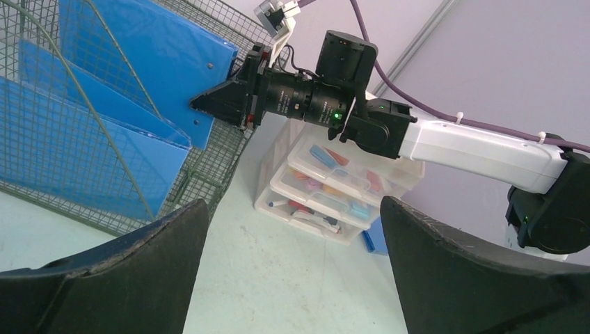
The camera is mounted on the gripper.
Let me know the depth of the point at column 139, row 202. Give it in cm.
approximately 41.3 centimetres
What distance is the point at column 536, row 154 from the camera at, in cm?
approximately 34.1 centimetres
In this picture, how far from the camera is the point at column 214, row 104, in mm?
approximately 400 millimetres
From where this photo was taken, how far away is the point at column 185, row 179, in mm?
approximately 544 millimetres
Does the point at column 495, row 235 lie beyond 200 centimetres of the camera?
no
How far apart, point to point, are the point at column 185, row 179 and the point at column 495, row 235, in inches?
approximately 31.5 inches
